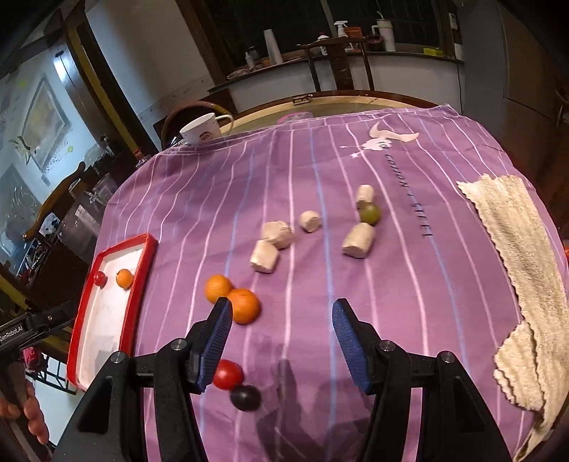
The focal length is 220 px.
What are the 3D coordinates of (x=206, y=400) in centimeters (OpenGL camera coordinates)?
(-7.7, -16.0, -17.4)

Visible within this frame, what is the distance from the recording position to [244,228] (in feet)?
0.998

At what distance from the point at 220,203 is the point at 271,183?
9.7 cm

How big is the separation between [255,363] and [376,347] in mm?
153

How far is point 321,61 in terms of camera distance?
1024 mm

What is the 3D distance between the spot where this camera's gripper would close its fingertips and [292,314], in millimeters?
89

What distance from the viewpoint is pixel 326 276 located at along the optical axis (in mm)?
226

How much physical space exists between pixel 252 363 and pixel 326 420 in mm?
91

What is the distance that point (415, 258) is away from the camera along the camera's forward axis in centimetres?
20.5

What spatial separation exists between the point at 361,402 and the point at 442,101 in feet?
6.053

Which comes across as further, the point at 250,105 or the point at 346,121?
the point at 250,105

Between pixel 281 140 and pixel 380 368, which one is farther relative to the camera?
pixel 281 140

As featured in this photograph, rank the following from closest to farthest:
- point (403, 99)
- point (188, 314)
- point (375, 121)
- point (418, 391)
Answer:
1. point (418, 391)
2. point (188, 314)
3. point (375, 121)
4. point (403, 99)

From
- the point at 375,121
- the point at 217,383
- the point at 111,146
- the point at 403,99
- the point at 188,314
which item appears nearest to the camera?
the point at 217,383

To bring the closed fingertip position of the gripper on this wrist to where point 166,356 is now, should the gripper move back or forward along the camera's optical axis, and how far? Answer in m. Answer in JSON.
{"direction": "back", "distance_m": 0.065}

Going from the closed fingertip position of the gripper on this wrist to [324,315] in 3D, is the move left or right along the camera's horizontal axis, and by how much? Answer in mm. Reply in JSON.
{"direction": "right", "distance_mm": 41}

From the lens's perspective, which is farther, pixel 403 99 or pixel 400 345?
pixel 403 99

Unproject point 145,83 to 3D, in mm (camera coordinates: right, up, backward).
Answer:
(-1132, 1359, -1183)

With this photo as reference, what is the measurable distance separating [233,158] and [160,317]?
1.219ft

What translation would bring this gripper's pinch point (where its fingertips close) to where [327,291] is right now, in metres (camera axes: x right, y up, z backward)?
(0.046, -0.011, -0.086)

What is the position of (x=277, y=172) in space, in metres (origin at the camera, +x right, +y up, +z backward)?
(-0.006, 0.124, -0.359)

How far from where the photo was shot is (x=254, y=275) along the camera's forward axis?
0.838 feet

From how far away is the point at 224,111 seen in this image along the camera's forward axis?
1.394 metres

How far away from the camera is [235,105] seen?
54.76 inches

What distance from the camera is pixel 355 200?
28.0cm

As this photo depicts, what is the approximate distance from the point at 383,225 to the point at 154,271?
344mm

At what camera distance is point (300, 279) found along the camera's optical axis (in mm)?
234
